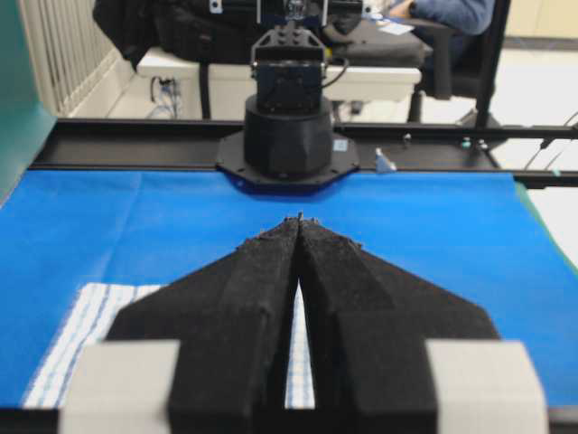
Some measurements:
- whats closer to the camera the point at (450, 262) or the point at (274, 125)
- the point at (450, 262)
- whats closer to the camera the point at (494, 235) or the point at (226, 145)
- the point at (494, 235)
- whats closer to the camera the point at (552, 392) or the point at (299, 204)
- the point at (552, 392)
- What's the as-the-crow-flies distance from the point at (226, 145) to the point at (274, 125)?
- approx. 157 mm
